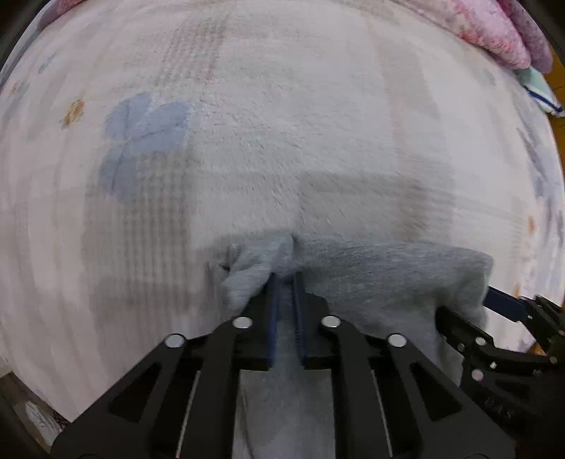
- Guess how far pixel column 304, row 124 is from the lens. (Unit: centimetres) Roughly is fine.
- approximately 15 centimeters
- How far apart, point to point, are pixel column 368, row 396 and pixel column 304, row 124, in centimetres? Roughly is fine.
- approximately 17 centimeters
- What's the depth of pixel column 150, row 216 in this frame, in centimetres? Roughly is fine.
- approximately 14 centimeters
